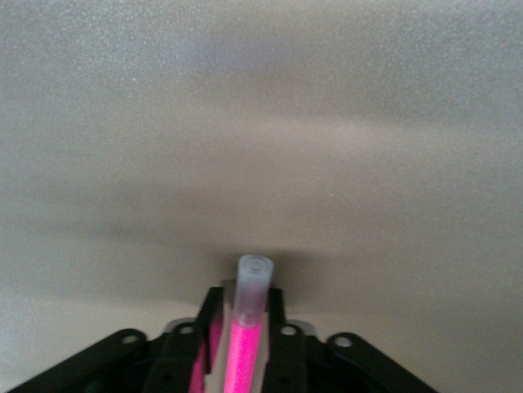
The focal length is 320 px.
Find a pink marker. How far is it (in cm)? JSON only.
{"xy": [255, 268], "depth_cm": 14.4}
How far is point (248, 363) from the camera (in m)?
0.167
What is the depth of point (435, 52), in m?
0.102
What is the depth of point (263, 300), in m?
0.151
